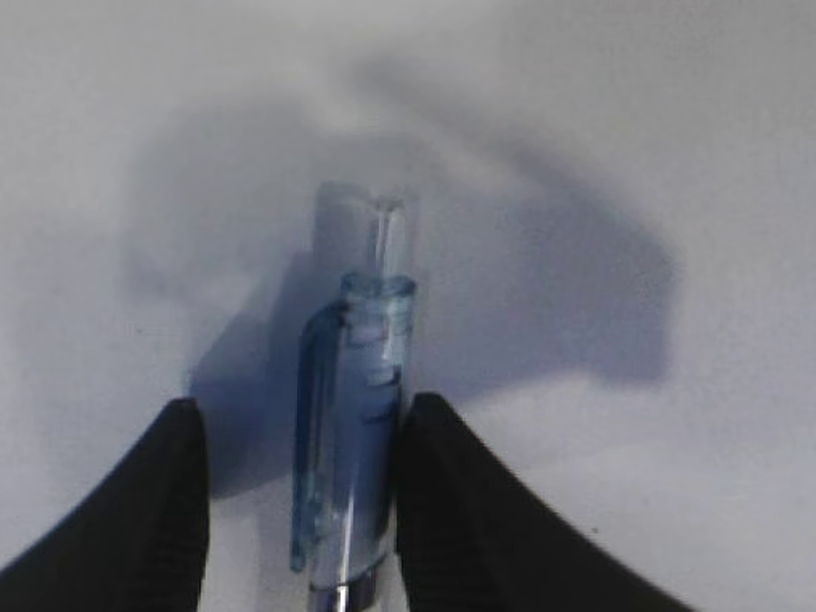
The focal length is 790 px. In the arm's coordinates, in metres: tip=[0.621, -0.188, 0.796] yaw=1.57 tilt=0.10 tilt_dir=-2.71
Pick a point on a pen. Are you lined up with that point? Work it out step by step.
Pen: pixel (354, 355)
Going straight down, the gripper lands at: (297, 419)
Gap right in the image ≈ 0.008 m
Gap up in the image ≈ 0.014 m
Image right, in the arm's axes = (cos(yaw), sin(yaw)) = (cos(1.57), sin(1.57)) = (0.001, 1.000)
Image up, in the arm's axes = (-sin(yaw), cos(yaw)) = (-1.000, 0.001)
Move = gap right · image right + gap up · image up = 0.008 · (0.001, 1.000) + 0.014 · (-1.000, 0.001) = (-0.014, 0.008) m
Goal = tip + move = (0.621, -0.188) + (-0.014, 0.008) = (0.607, -0.180) m
Distance to move = √((-0.014)² + 0.008²) = 0.016 m
Lined up (within 0.02 m)? 0.016 < 0.02, so yes
